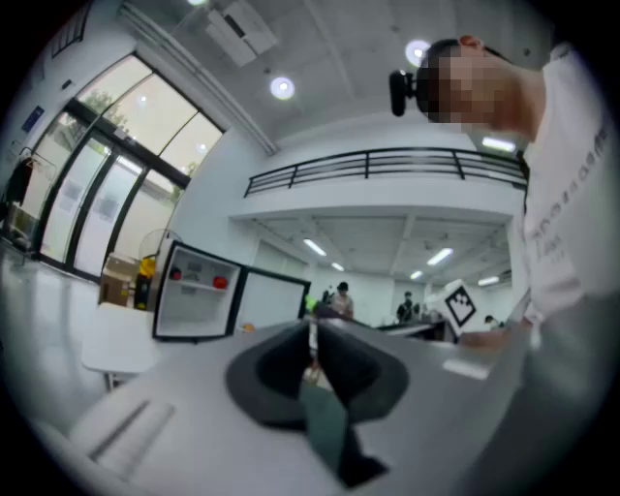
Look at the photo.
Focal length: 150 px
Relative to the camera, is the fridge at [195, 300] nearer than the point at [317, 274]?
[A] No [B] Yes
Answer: B
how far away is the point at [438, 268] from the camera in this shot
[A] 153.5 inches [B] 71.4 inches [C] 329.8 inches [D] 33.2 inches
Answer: A
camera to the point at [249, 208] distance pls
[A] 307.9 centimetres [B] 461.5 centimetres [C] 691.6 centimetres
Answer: A
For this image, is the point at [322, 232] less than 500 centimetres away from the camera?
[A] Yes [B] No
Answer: A
